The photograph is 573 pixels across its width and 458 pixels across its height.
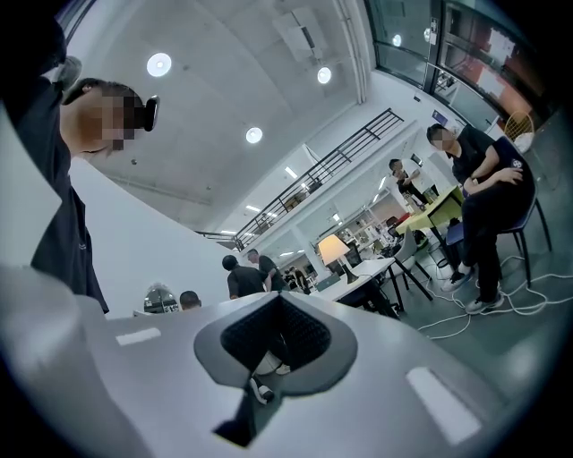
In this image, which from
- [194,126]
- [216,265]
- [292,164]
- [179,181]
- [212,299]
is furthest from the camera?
[292,164]

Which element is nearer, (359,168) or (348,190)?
(359,168)

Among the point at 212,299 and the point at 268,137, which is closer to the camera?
the point at 212,299

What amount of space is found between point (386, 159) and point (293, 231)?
370.1 centimetres

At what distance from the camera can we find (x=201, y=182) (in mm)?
4758

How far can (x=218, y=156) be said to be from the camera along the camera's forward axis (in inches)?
169.51

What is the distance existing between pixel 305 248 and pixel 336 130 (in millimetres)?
4269

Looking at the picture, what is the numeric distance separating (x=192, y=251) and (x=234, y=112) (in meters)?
4.267

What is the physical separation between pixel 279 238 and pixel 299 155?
3645 millimetres

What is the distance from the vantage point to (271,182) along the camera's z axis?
5.953 meters

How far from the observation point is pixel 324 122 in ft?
13.913

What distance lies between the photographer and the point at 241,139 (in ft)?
13.644

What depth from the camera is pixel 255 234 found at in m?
5.350

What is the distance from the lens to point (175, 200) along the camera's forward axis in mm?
4743

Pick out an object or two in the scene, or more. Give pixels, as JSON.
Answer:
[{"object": "chair", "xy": [520, 194]}]

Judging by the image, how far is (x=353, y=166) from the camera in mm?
3424

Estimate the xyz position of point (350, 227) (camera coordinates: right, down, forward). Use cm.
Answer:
(211.4, 1.8, 404.0)

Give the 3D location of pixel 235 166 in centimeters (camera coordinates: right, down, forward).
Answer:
(-188.6, -233.9, 484.0)
